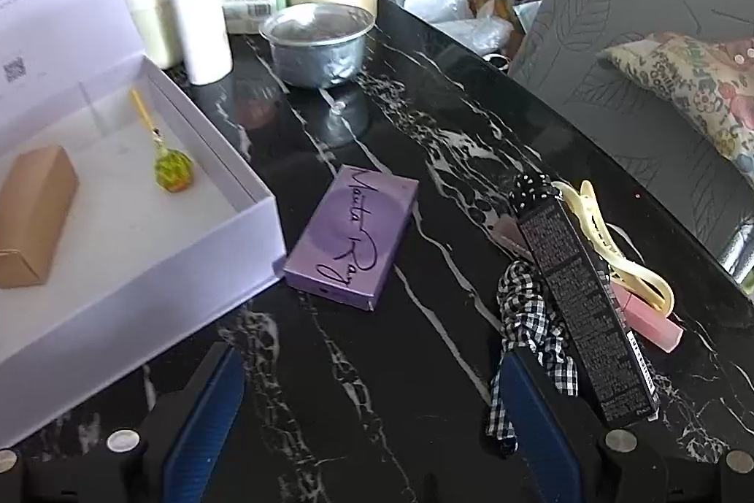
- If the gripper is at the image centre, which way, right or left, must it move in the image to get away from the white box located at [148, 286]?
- Right.
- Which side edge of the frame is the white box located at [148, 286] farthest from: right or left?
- Right.
